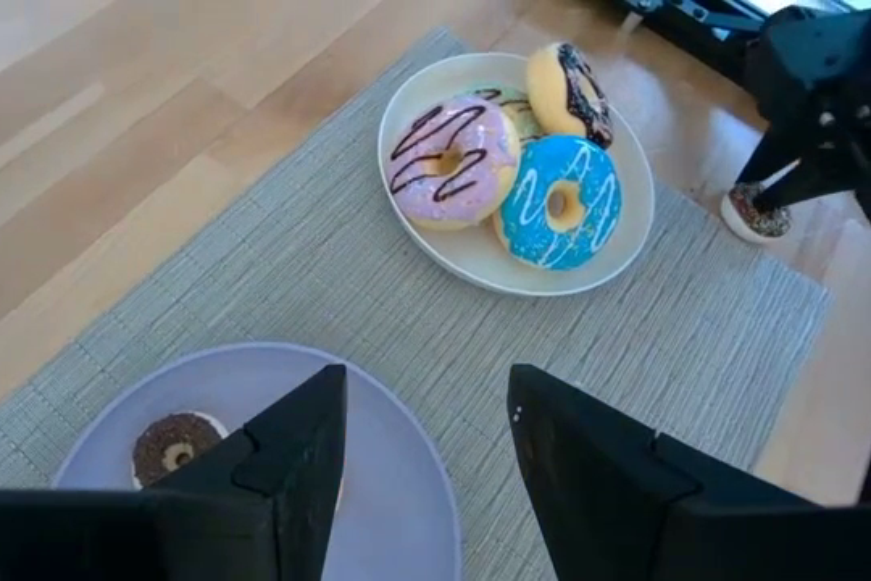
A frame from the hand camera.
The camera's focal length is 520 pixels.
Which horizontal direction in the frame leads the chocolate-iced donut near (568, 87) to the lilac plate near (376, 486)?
Left
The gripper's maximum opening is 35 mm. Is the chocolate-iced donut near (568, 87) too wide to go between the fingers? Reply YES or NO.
YES
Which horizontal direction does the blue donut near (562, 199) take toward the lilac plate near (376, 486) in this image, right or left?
Left
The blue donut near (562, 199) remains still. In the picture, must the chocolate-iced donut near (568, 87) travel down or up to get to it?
Down
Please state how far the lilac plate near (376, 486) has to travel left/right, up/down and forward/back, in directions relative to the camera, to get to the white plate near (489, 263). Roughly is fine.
Right 73 mm / up 120 mm / forward 59 mm
